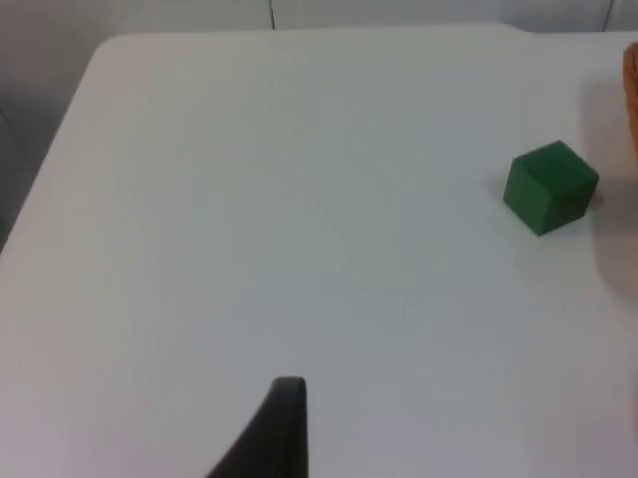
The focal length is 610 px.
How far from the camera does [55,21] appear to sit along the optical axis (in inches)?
29.16

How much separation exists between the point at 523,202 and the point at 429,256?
9.2cm

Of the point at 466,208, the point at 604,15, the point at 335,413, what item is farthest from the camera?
the point at 604,15

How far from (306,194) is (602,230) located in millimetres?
256

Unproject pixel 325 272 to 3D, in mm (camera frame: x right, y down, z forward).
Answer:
(2, 19, 503)

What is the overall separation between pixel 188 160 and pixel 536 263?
0.336 m

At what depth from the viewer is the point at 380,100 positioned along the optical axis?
648mm

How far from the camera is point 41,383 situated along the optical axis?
1.465 ft

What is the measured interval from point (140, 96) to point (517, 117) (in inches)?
15.76

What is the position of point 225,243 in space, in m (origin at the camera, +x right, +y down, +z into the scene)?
(-0.084, -0.006, 0.528)

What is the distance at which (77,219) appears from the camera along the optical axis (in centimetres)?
55.3

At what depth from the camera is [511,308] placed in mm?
473

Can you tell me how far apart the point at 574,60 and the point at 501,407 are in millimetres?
435

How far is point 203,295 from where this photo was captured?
1.618ft

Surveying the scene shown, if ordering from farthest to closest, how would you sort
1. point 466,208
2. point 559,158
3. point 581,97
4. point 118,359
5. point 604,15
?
1. point 604,15
2. point 581,97
3. point 466,208
4. point 559,158
5. point 118,359

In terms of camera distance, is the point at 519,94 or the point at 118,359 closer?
the point at 118,359

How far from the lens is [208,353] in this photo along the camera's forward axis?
0.458 meters

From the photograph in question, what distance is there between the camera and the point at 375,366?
1.460 ft

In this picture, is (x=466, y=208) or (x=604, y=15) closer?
(x=466, y=208)

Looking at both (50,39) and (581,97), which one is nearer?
(581,97)

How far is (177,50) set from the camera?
72.7 centimetres

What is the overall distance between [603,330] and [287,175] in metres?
0.301

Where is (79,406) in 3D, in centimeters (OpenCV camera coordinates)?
(-17.1, 11.0, 43.3)
